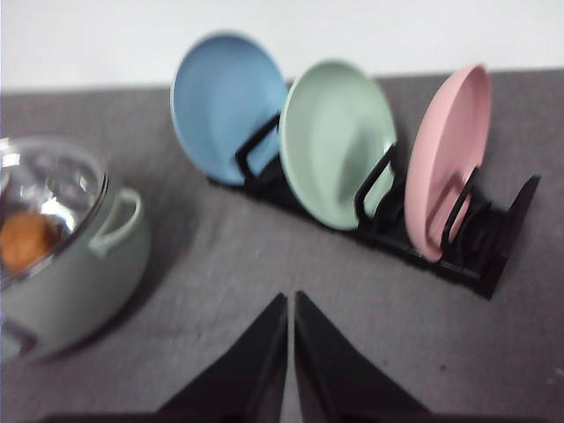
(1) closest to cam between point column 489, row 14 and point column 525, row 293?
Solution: Point column 525, row 293, by the look of it.
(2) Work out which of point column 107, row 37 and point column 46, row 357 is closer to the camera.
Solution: Point column 46, row 357, by the look of it.
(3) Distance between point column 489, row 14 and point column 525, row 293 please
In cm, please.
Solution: 45.7 cm or so.
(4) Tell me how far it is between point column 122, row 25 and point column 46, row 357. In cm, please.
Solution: I get 60.3 cm.
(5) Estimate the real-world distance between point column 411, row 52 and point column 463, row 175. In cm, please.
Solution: I get 31.2 cm.
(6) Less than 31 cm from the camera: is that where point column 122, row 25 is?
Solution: No.
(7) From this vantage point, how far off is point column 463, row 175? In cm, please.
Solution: Close to 49.4 cm.
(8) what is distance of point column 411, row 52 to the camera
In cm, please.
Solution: About 70.1 cm.
